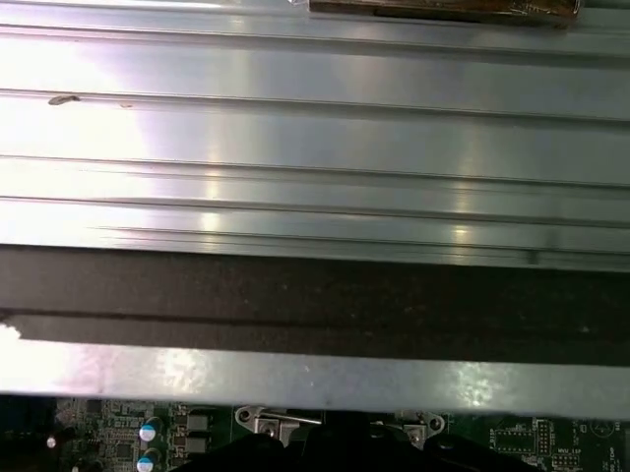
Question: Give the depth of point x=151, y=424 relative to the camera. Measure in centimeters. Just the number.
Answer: 18.4

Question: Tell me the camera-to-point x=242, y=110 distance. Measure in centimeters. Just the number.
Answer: 23.5

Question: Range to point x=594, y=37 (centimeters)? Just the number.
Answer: 23.5

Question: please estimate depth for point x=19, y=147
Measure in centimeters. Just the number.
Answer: 23.5

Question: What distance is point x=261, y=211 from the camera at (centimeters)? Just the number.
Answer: 24.4

